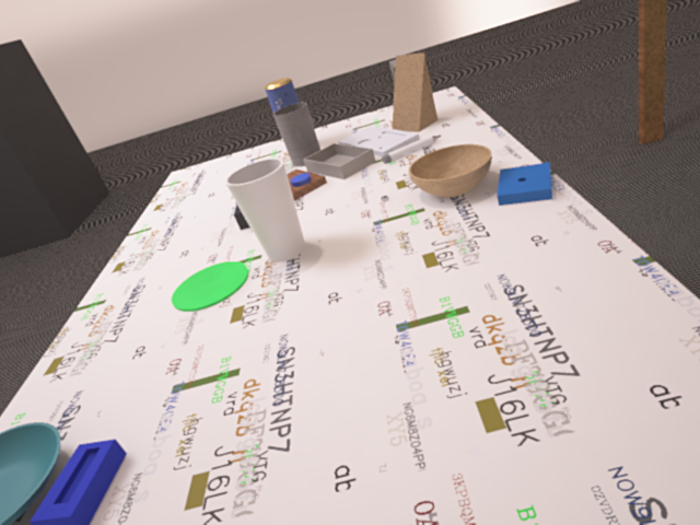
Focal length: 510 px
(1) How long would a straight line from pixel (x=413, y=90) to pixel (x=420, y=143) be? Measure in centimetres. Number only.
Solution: 13.6
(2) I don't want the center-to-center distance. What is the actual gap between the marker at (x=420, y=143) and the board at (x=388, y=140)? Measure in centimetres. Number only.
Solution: 2.1
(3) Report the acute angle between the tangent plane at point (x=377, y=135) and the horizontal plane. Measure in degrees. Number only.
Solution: 1
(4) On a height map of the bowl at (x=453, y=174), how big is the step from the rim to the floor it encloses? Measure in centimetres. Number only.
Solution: 3.4
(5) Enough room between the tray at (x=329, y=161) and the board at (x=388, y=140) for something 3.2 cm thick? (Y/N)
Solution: N.
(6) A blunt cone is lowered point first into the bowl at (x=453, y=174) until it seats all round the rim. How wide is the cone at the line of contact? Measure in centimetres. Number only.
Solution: 10.3
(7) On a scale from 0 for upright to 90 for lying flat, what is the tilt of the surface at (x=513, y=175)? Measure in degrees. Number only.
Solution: 89
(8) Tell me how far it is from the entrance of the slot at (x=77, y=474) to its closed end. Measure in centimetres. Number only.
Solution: 0.5
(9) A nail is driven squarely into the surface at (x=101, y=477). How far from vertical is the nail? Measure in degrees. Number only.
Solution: 89
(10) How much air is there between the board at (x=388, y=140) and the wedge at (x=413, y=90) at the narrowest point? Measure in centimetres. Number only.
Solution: 1.0
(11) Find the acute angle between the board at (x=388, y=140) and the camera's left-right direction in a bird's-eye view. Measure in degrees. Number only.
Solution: 57
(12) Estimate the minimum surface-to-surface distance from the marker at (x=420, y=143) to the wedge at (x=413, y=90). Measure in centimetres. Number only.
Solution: 7.0
